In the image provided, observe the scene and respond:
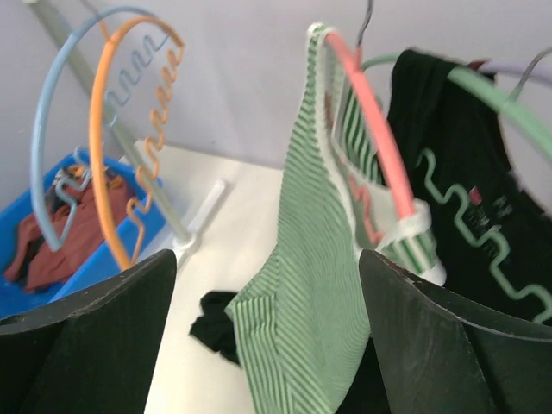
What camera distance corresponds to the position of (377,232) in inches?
11.54

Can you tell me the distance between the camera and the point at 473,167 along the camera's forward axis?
0.266 meters

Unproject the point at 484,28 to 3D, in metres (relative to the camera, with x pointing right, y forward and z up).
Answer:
(0.288, 0.462, 0.252)

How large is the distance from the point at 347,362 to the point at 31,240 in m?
0.729

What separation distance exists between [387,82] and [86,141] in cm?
82.7

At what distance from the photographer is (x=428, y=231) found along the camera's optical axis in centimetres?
20.4

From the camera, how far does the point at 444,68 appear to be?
24.8cm

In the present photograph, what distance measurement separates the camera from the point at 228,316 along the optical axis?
59.1 cm

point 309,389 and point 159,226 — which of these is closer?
point 309,389

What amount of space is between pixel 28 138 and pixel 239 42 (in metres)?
0.576

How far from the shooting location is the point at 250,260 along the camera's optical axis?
0.723 meters

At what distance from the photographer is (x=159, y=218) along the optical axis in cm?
78.8

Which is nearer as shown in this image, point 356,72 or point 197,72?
point 356,72

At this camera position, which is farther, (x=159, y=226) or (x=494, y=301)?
(x=159, y=226)

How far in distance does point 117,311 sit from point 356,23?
56.8 centimetres

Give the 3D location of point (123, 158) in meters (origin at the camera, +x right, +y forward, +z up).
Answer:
(-0.455, 1.005, 0.154)

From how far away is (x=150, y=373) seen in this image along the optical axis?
0.118m
